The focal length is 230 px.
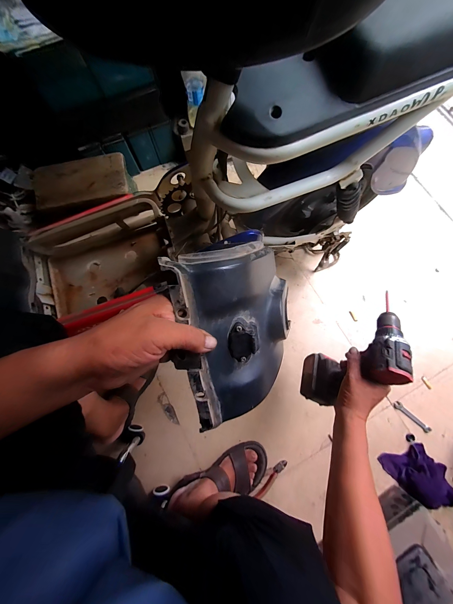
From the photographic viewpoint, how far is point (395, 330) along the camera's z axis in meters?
0.44

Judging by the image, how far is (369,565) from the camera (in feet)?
1.02

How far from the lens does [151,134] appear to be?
0.80 metres

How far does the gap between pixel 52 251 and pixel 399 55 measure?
0.77m

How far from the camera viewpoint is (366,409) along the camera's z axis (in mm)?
426

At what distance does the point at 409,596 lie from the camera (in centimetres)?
52.4

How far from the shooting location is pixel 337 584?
1.033 ft

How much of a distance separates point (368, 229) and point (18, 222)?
1.29 meters

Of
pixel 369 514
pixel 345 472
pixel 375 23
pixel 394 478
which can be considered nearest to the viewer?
pixel 375 23

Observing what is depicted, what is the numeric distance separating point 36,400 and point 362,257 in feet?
3.36

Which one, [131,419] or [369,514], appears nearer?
[369,514]

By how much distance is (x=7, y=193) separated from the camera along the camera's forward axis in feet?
2.84

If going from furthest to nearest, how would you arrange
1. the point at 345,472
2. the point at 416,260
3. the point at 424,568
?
the point at 416,260 > the point at 424,568 > the point at 345,472

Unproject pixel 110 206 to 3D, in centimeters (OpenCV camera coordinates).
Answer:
(-28.3, -23.1, 56.7)

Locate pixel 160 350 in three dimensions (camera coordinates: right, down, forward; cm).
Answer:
(-5.8, 4.3, 20.5)

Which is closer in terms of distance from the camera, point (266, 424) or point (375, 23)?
point (375, 23)

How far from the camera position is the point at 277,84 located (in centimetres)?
26.6

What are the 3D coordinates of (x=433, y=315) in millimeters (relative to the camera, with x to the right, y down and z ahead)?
(700, 47, 789)

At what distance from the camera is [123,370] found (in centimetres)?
20.1

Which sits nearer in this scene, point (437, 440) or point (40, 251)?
point (40, 251)

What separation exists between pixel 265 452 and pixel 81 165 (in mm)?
1061

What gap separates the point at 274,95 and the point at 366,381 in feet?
1.54

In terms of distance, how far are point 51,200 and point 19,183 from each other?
25.7 cm
